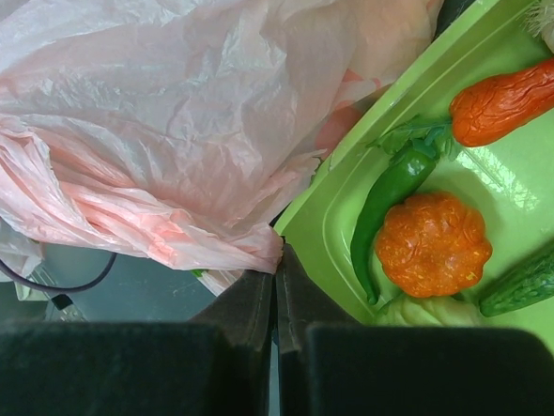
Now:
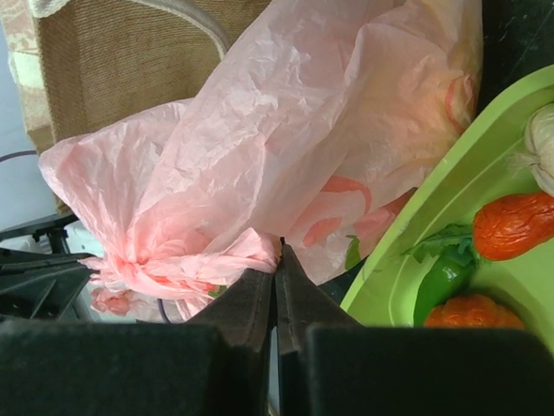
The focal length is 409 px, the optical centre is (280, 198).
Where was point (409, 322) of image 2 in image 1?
[344, 237]
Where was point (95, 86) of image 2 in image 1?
out of view
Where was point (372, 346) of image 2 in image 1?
on the gripper
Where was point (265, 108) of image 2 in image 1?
out of view
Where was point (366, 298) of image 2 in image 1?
[315, 202]
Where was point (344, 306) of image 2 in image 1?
[293, 210]
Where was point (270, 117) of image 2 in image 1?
out of view
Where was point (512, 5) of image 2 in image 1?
out of view
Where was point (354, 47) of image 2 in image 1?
out of view
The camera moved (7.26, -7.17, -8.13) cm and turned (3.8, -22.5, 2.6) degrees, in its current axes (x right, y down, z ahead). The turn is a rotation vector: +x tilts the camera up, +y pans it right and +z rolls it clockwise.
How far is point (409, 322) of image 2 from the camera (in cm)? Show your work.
Same point in image 1: (344, 237)
Lens distortion: small
Corrected for the turn = (344, 237) rotated by (-3.8, 22.5, -2.6) degrees = (534, 266)
Shift in x = 534 - 409 = 125 px
Pixels from centre = 534 - 280 = 254 px
Depth = (focal length × move right - pixels from centre × move ahead) / shift = (409 × 7.26 - 254 × (-8.13)) / 125 = (2969.34 - (-2065.02)) / 125 = 5034.36 / 125 = 40.3 cm
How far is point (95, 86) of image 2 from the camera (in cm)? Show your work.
Same point in image 1: out of view, so can't triangulate
Depth ≈ 31.2 cm
